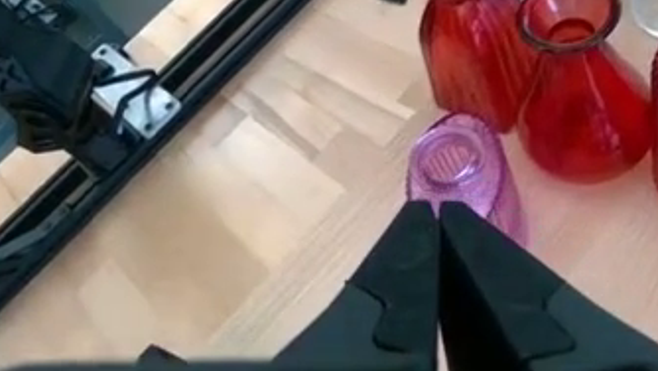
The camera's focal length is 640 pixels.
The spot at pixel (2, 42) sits 52.7 centimetres from the camera.
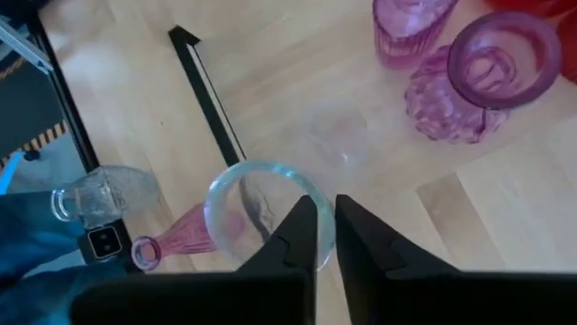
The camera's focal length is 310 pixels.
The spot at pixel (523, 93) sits 10.9 centimetres from the camera.
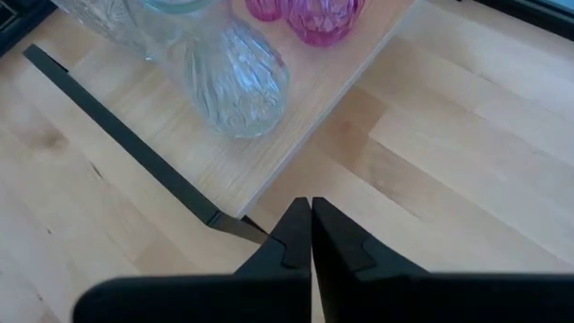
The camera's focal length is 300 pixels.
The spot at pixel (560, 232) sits 29.6 centimetres from the camera.
